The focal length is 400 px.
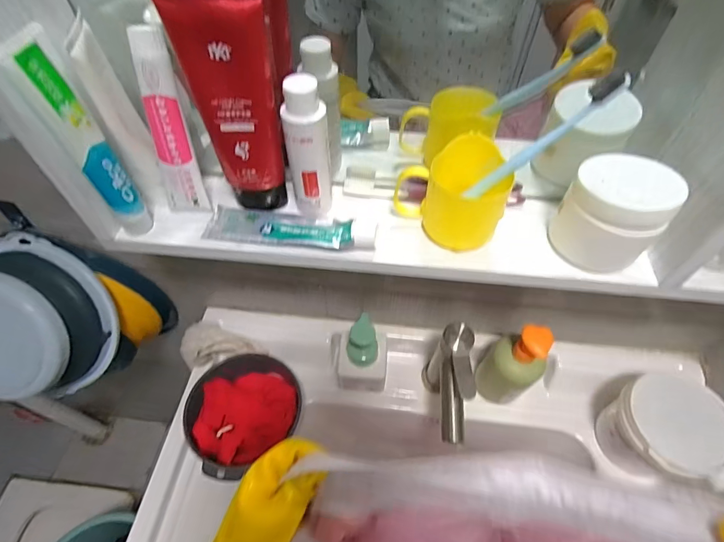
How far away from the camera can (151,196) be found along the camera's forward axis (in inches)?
15.67

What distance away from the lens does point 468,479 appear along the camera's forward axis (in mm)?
316

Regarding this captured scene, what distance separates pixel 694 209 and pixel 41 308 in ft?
2.400

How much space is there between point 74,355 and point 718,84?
0.768 metres

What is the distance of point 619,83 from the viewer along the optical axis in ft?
0.917

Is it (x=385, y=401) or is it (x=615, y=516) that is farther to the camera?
(x=385, y=401)

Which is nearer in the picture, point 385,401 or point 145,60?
point 145,60

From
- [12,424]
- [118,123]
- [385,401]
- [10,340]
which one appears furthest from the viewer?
[12,424]

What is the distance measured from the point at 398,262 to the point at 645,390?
0.401 m

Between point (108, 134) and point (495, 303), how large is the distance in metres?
0.619

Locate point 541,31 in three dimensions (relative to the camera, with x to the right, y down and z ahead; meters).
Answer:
(0.346, -0.463, 0.764)

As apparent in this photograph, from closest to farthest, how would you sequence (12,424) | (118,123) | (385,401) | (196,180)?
(118,123) → (196,180) → (385,401) → (12,424)

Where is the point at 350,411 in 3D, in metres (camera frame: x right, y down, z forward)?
(-0.020, 0.243, 0.685)

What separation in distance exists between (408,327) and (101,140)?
50.5 centimetres

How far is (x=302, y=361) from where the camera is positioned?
674 mm

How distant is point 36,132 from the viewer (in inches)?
11.43

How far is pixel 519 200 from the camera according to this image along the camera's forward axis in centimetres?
40.6

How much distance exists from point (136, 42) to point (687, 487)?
2.694 feet

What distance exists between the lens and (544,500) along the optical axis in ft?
1.014

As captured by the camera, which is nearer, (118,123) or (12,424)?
(118,123)

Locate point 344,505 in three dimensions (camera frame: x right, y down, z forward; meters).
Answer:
(-0.015, 0.198, 0.334)

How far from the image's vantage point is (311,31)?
79.0 cm

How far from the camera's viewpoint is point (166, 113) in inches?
13.33
